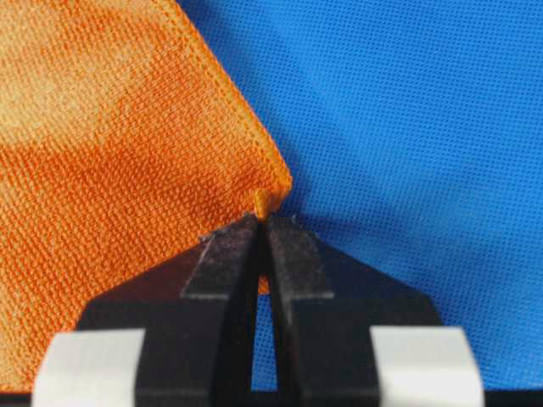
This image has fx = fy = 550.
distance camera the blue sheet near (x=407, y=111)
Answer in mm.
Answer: roughly 177 mm
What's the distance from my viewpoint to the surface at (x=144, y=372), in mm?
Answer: roughly 77 mm
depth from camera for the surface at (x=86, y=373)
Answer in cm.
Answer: roughly 7.6 cm
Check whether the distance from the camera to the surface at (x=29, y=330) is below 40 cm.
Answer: yes
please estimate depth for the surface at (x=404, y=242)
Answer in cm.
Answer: roughly 17.3 cm
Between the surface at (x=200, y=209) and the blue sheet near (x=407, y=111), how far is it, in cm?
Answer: roughly 7.3 cm
